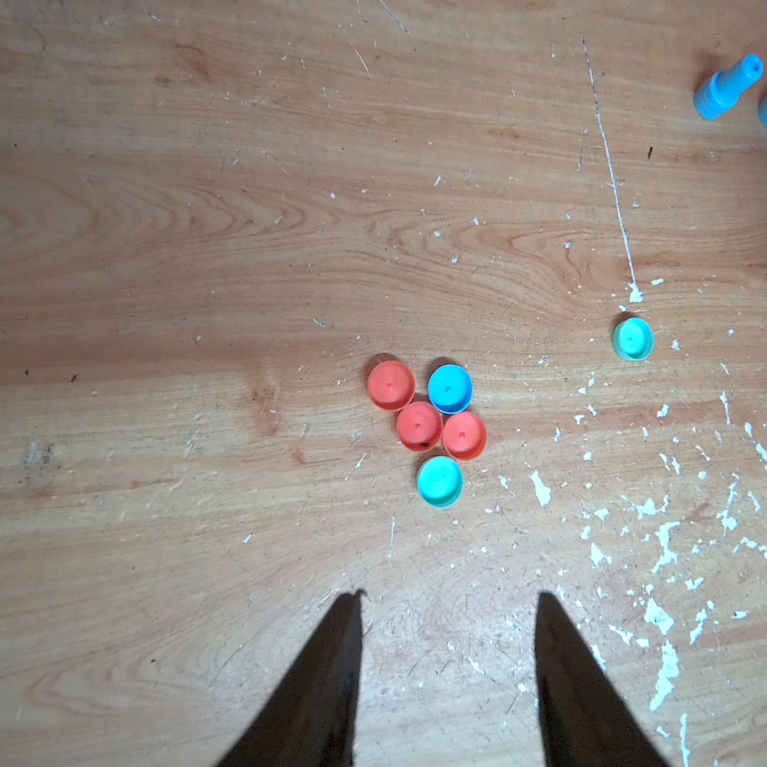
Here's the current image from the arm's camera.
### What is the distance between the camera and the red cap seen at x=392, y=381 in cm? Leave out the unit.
24.3

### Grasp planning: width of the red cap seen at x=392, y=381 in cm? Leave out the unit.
2.6

